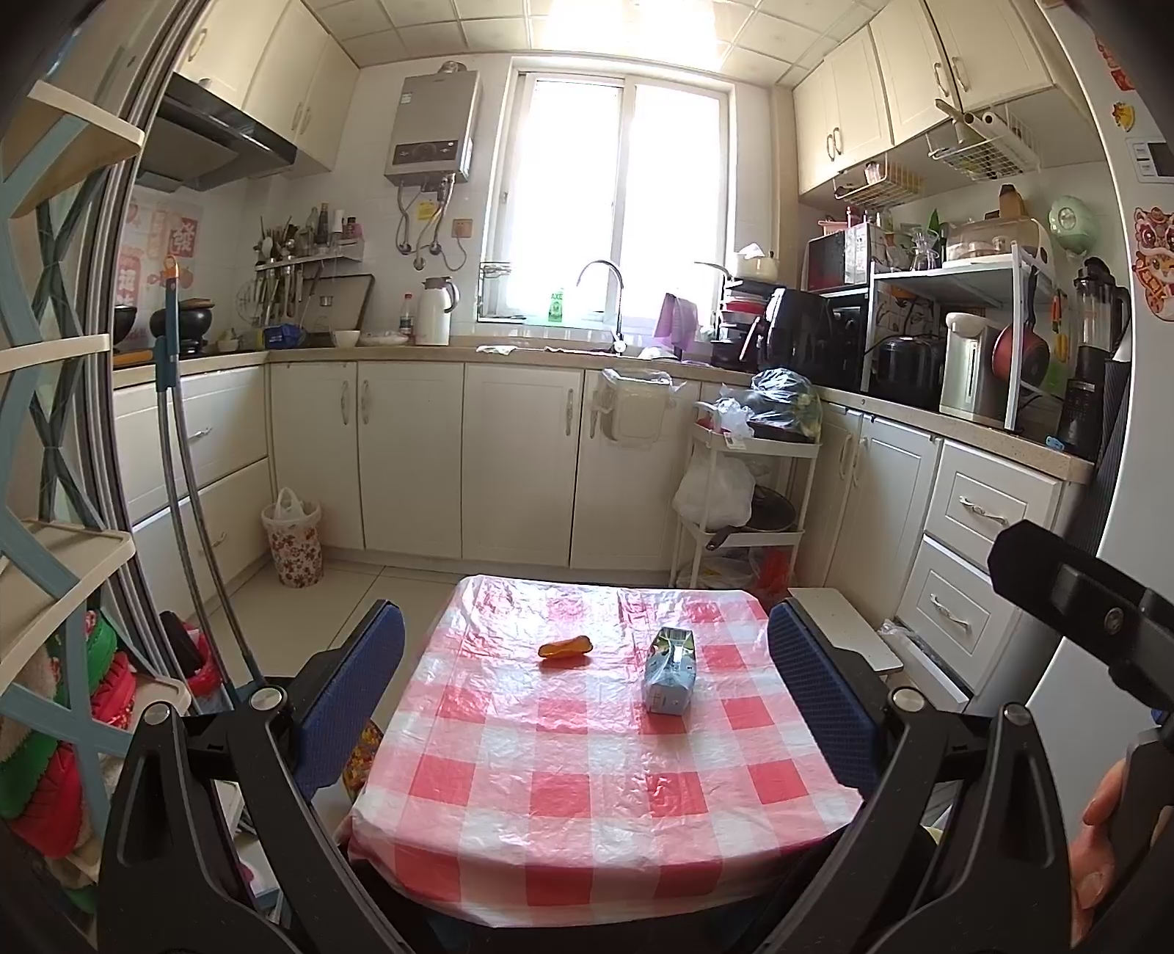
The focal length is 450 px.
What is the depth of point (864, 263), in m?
1.24
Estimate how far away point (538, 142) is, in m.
1.67
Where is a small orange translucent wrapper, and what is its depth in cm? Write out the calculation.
Position in the image: (569, 647)
Edges: (539, 655), (591, 642)
Size in pixels = sqrt((591 - 539)**2 + (655 - 642)**2) = 54 px
Actual size ~ 6.9 cm
Distance = focal length * actual size / size in pixels = 450 * 6.9 / 54 = 57.5 cm
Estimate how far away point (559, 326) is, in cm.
183.9
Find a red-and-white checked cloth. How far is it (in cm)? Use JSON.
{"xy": [523, 796], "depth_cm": 33.3}
